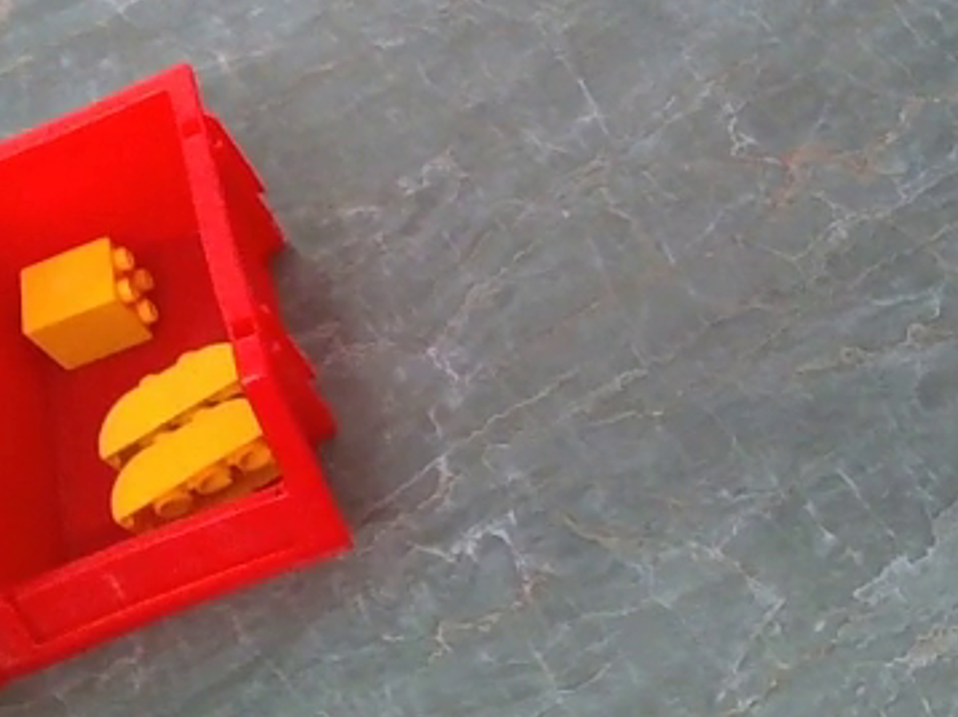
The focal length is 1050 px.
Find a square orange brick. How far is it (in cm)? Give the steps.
Position in the image: (89, 303)
Opposite edges: (67, 253), (107, 358)
Size in pixels = √((107 - 67)² + (358 - 253)²) = 112 px
Real size ≈ 4.4 cm
Distance from the camera = focal length × real size / size in pixels = 1050 × 4.4 / 112 = 41.2 cm
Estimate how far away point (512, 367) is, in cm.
37.9
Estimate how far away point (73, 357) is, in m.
0.42
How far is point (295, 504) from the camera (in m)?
0.33
